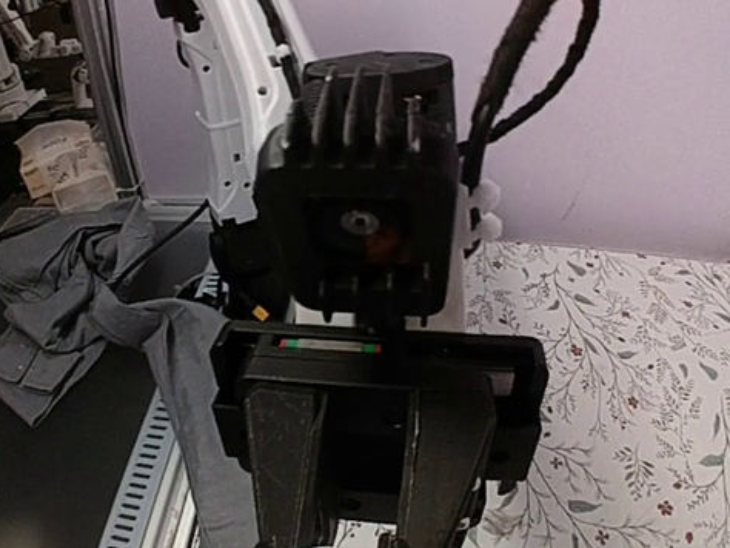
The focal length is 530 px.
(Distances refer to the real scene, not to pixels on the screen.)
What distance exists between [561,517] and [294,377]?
39.1 centimetres

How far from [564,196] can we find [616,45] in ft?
0.781

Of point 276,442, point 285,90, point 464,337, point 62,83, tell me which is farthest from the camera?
point 62,83

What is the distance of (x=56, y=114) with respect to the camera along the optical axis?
1050 millimetres

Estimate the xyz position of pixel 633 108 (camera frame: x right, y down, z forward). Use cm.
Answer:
(36.9, -22.6, 63.3)

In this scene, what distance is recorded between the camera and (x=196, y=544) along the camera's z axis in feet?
1.277

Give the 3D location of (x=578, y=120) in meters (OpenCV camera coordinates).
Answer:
(0.292, -0.208, 0.658)

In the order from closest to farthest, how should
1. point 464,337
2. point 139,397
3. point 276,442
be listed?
point 276,442, point 464,337, point 139,397

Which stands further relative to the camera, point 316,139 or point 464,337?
point 464,337

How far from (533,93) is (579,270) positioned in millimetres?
243

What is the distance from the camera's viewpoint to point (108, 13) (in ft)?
1.883

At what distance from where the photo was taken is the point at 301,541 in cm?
10.9

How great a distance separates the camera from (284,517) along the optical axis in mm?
112

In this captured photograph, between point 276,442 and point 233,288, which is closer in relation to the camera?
point 276,442

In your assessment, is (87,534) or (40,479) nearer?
(87,534)

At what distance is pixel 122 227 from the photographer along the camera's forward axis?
0.598m

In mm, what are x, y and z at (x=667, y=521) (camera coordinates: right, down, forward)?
(294, 230, 407)

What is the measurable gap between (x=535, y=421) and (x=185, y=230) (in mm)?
652

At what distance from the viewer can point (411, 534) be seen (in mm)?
110

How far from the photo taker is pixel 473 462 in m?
0.122

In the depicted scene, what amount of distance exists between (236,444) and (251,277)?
36.6 cm

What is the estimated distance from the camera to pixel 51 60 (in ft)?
3.292

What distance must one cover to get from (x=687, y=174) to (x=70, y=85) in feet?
4.318
